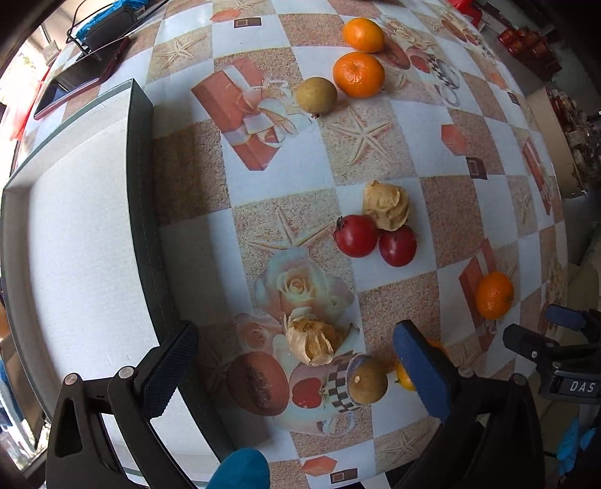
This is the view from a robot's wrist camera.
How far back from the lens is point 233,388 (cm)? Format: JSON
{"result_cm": 13.4}

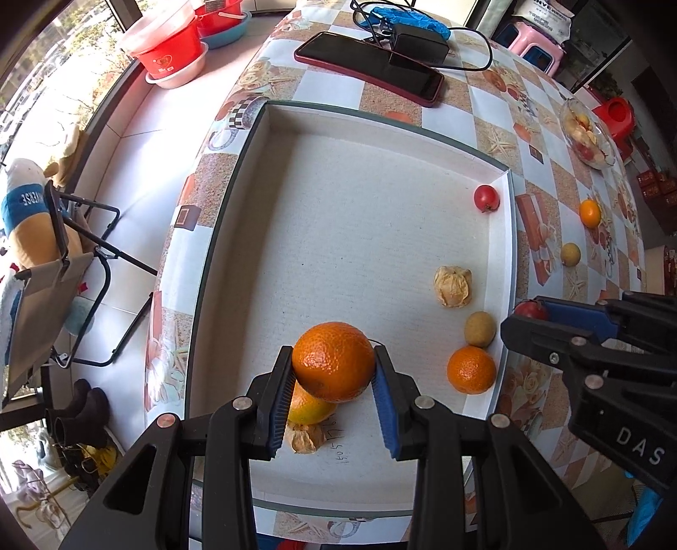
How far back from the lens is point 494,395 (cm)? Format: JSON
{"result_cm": 15.1}

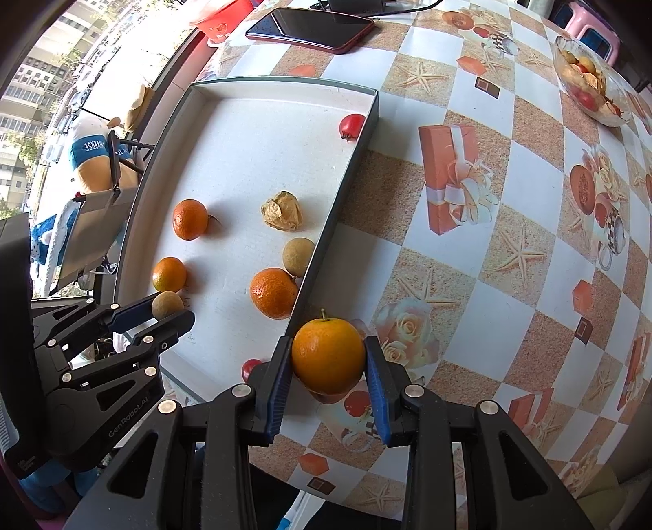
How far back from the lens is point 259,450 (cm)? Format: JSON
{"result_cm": 20.8}

